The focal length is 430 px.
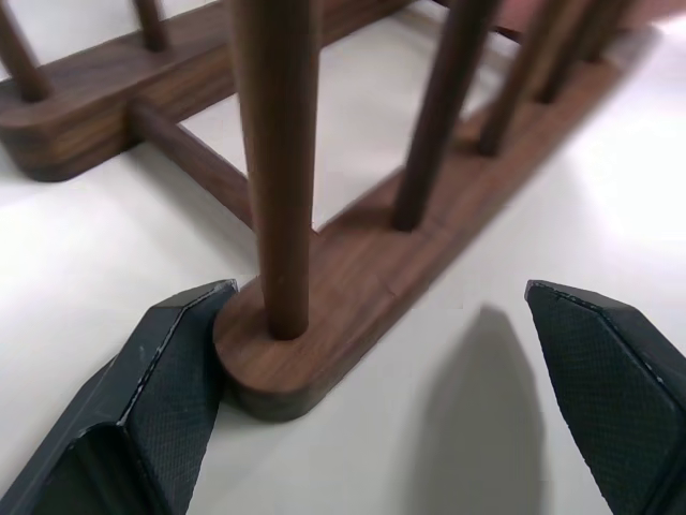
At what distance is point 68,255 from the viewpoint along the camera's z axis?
114 millimetres

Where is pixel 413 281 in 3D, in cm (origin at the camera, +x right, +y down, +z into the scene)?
(1.6, 0.5, 9.7)

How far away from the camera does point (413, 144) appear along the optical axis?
0.092m

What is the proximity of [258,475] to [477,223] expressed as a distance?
0.081 m

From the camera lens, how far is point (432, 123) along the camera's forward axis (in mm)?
89

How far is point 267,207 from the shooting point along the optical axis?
0.062 meters

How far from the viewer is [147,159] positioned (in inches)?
5.56

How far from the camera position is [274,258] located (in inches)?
2.70

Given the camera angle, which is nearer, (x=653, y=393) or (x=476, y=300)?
(x=653, y=393)

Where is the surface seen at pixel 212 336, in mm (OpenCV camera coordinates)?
(-26, 15, 84)

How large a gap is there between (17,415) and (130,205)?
64 millimetres

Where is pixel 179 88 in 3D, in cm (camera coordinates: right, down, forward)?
(-5.8, -6.1, 14.9)

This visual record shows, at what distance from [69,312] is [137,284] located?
17mm

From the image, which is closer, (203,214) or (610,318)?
(610,318)

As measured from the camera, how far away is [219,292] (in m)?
0.092

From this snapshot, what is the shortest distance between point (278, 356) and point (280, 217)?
1.26 inches

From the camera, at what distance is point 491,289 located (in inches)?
4.78

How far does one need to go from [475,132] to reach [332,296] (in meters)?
0.078

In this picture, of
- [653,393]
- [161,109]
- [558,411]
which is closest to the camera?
[653,393]

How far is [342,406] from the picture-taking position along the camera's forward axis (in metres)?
0.097

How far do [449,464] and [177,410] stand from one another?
58 mm

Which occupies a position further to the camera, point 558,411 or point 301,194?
point 558,411

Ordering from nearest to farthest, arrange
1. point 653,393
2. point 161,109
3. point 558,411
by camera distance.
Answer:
point 653,393, point 558,411, point 161,109
